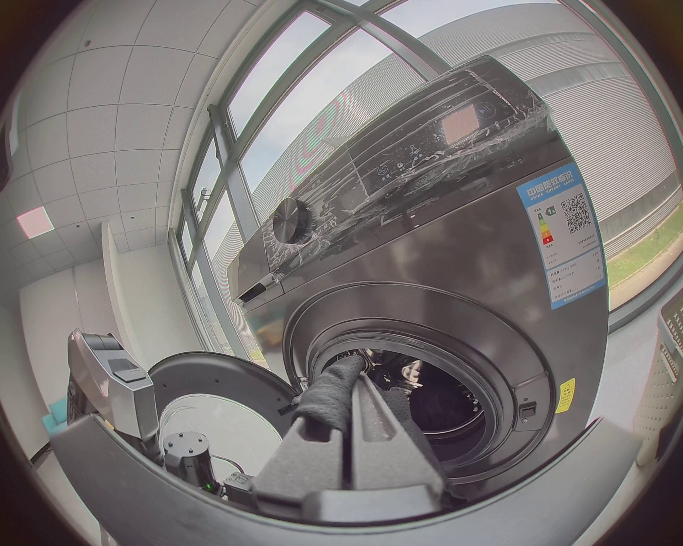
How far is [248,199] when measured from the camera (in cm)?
135.7

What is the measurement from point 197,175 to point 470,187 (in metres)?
3.01

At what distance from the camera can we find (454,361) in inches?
6.68

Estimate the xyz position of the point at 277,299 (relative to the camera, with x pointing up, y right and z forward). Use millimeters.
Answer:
(-44, -109, 298)

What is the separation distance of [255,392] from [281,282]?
23.5cm

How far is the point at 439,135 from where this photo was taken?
119 millimetres

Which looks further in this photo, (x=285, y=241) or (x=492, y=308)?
(x=285, y=241)

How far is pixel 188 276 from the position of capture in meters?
2.67

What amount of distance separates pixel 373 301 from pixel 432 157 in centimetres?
15.9

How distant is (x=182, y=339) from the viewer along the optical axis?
2.37 m

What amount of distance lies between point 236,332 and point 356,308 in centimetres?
243.6

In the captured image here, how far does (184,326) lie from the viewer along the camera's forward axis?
2.46m

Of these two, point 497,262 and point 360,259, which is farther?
point 360,259

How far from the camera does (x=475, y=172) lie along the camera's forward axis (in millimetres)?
117

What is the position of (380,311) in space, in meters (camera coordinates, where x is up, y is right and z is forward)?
(-0.044, 0.044, 0.212)

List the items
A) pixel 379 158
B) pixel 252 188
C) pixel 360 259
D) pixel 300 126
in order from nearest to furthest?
pixel 379 158 → pixel 360 259 → pixel 300 126 → pixel 252 188

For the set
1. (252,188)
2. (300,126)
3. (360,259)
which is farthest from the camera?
(252,188)

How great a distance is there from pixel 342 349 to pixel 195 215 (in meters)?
2.97

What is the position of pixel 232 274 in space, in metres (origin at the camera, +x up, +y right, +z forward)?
(-0.003, -0.251, 0.382)

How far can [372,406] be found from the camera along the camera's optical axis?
0.06 m

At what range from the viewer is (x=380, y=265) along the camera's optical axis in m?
0.18

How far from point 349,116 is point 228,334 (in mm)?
2532

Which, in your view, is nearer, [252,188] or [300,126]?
[300,126]
